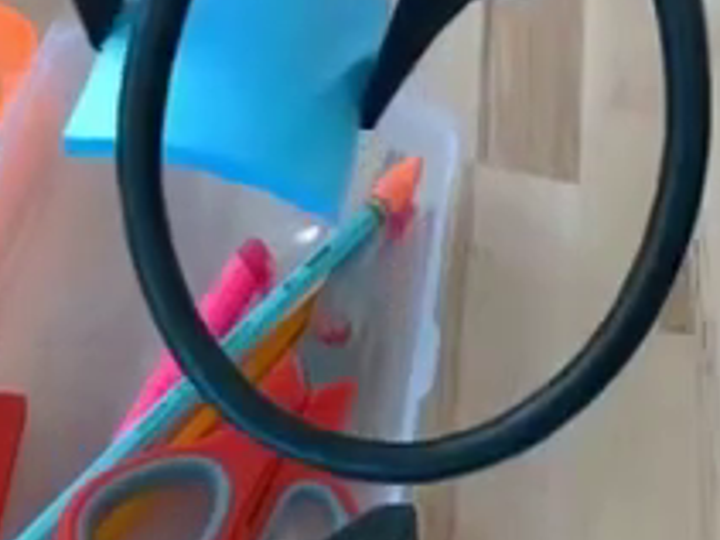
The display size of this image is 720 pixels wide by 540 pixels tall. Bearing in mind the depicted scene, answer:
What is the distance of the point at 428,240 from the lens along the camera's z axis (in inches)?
14.02

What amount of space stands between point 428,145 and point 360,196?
3.2 cm

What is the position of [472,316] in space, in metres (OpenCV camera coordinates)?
(0.039, 0.016, 0.371)

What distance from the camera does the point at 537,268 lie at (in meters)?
0.39

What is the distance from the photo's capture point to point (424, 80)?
0.44 metres

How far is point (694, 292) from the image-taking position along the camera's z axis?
1.275ft

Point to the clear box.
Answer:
[424,261]

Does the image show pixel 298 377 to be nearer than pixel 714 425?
Yes

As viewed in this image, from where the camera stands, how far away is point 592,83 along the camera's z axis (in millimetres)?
456

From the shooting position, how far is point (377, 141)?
1.292ft

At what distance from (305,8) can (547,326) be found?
14.0 cm

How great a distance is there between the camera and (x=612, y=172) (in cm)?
42.4

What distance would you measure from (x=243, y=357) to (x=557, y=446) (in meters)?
0.10

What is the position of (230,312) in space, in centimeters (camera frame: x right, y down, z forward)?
(-3.7, 1.3, 33.9)

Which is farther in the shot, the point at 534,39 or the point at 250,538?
the point at 534,39

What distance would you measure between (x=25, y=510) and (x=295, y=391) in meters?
0.08

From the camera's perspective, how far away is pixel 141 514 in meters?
0.30
